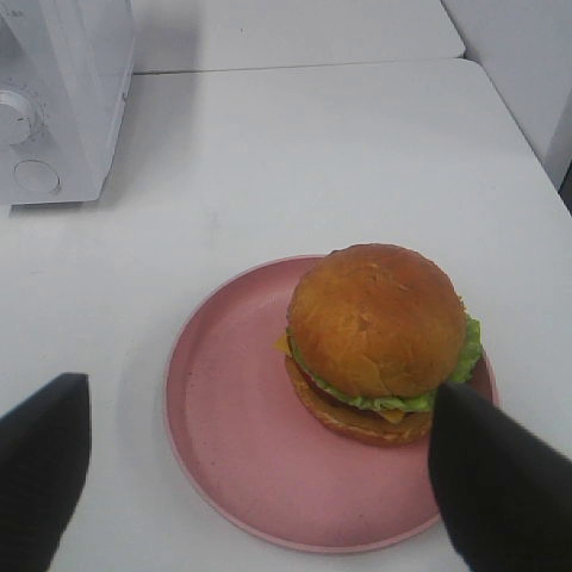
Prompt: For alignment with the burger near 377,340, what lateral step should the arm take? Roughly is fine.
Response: 6 cm to the right.

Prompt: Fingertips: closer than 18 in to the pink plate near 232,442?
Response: Yes.

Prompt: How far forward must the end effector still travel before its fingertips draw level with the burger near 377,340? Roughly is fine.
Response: 17 cm.

